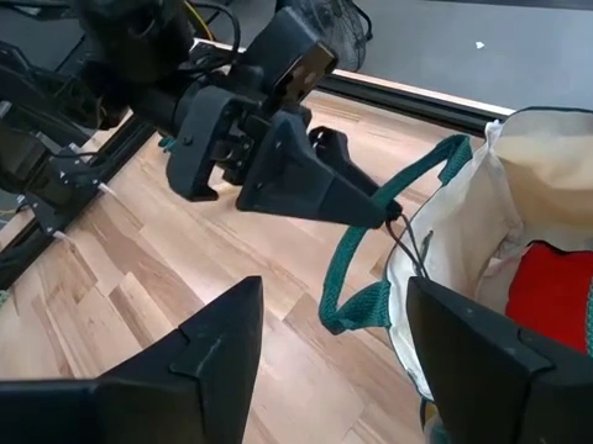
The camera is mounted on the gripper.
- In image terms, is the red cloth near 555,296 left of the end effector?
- no
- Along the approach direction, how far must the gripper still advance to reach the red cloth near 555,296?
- 5.5 in from the fingertips.
